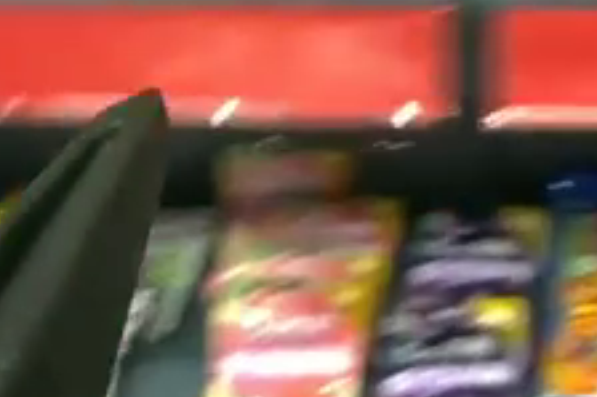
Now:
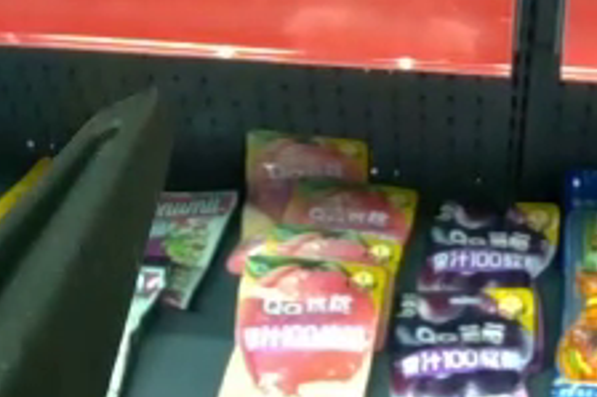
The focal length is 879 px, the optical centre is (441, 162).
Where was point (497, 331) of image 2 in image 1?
[483, 344]
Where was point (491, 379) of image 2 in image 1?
[479, 395]
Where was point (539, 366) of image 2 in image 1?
[528, 379]
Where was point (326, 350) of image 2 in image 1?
[310, 371]
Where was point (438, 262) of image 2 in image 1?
[422, 274]
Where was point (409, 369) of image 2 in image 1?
[394, 388]
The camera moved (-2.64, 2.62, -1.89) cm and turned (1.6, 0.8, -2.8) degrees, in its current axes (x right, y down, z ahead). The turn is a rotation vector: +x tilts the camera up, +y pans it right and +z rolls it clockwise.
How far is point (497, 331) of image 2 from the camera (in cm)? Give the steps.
Same point in image 1: (483, 344)
Lens distortion: small
With the camera's turn undone = (483, 344) rotated by (-1.6, -0.8, 2.8) degrees = (461, 371)
Shift in y = 371 - 331 = 40 px
Pixels from centre = 371 - 162 = 209 px
Depth = (focal length * move down - pixels from centre * move ahead) / shift = (879 * 2.62 - 209 * (-1.89)) / 40 = (2302.98 - (-395.01)) / 40 = 2697.99 / 40 = 67.4 cm
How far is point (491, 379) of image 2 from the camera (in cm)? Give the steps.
Same point in image 1: (479, 395)
Lens distortion: small
With the camera's turn undone = (479, 395) rotated by (-1.6, -0.8, 2.8) degrees = (455, 423)
Shift in y = 423 - 379 = 44 px
Pixels from centre = 423 - 162 = 261 px
Depth = (focal length * move down - pixels from centre * move ahead) / shift = (879 * 2.62 - 261 * (-1.89)) / 44 = (2302.98 - (-493.29)) / 44 = 2796.27 / 44 = 63.6 cm
